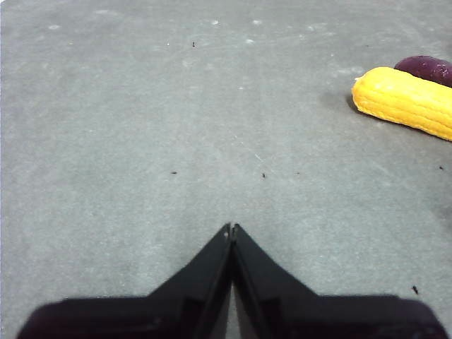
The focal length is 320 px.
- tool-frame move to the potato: Right 19.3 cm, up 5.5 cm, forward 21.9 cm.
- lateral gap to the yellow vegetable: Right 14.1 cm.
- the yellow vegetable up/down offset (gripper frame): Up 3.5 cm.
